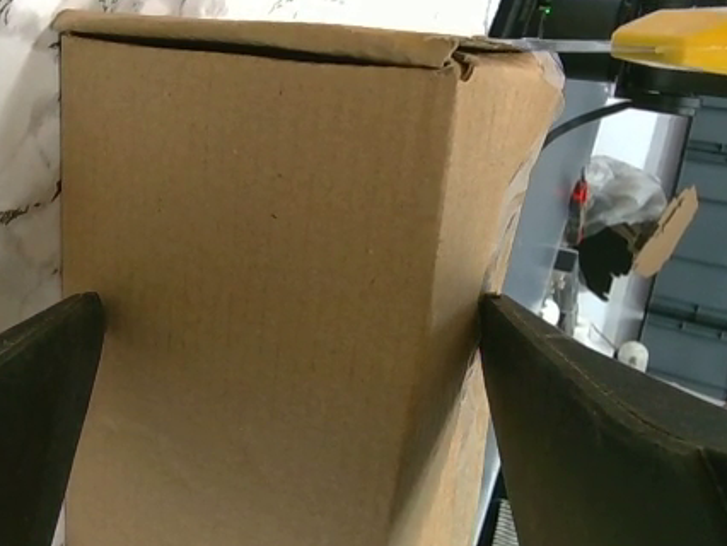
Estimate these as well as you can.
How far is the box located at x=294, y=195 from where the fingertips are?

approx. 1.5 in

